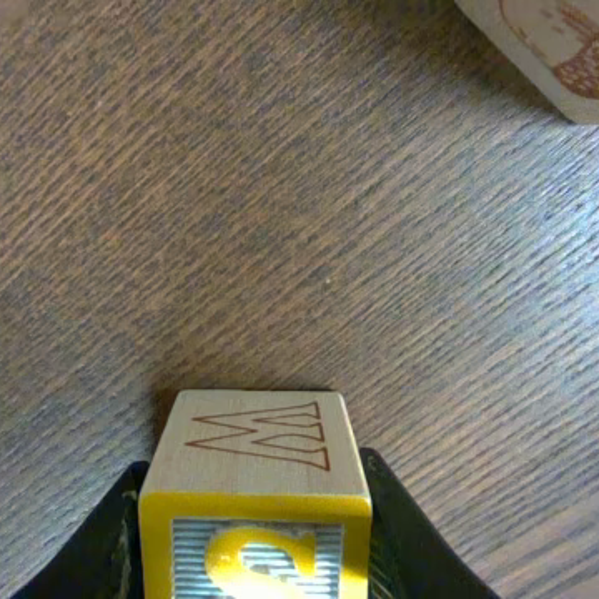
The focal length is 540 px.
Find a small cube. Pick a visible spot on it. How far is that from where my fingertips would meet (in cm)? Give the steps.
Where the fingertips would meet: pixel (237, 491), depth ≈ 9.5 cm
Small cube: pixel (253, 504), depth ≈ 6.9 cm
Forward = object depth - fingertip depth = 6.9 - 9.5 = -2.6 cm
Right of the fingertips ≈ 0.2 cm
Down from the fingertips ≈ -0.8 cm
Total distance = √(forward² + right² + down²) = √((-2.6)² + 0.2² + (-0.8)²) = 2.7 cm
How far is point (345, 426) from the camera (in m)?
0.086
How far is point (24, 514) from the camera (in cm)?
10.7
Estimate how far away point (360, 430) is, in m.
0.100
